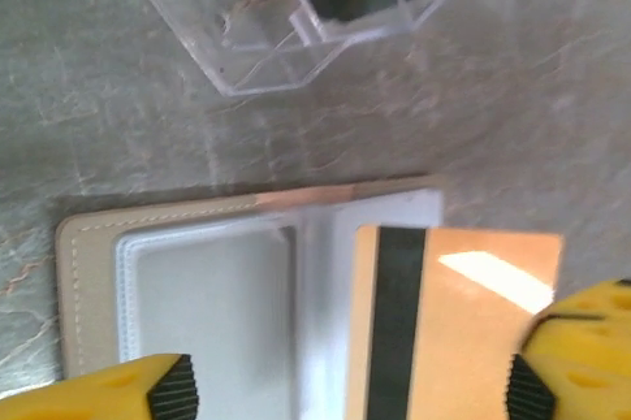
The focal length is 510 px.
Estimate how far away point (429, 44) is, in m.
0.215
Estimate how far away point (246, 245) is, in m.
0.160
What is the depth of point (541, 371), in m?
0.082
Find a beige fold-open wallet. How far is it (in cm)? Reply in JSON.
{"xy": [255, 285], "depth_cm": 16.4}
